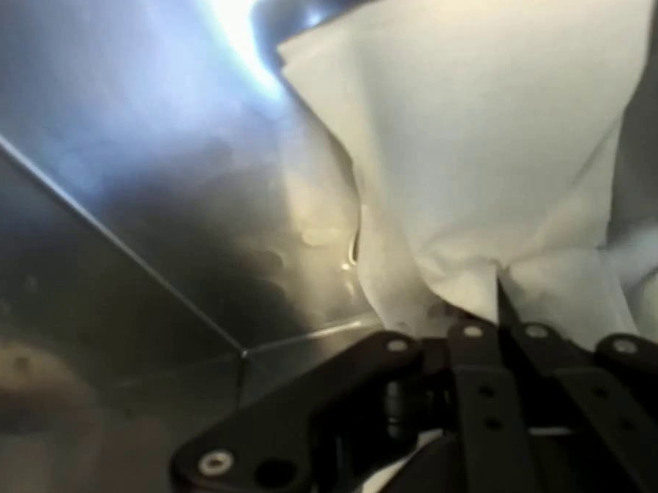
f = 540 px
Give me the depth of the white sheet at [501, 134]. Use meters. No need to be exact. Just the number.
0.12
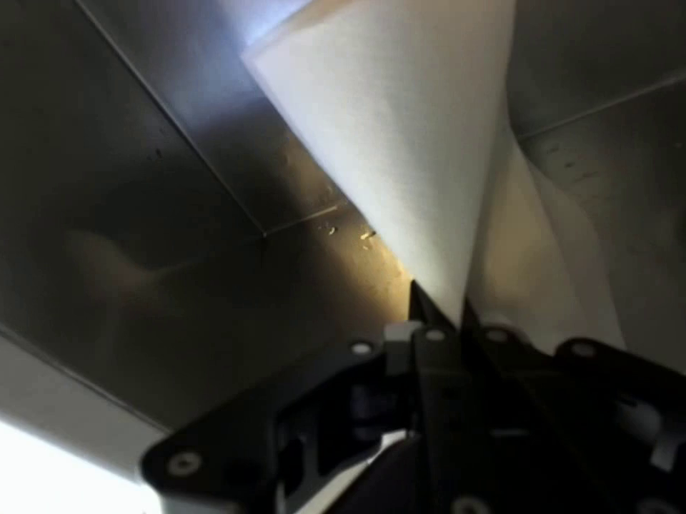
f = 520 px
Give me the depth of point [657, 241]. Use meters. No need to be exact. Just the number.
0.33
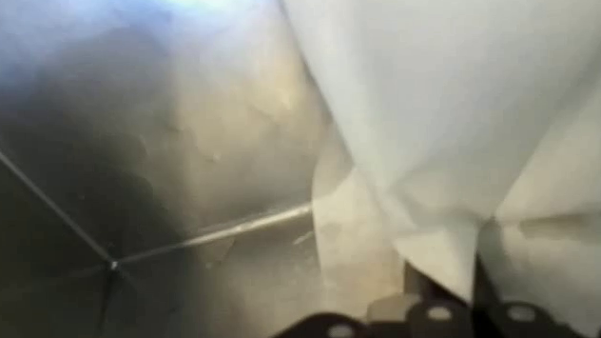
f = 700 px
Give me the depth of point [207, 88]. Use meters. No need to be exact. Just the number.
0.18
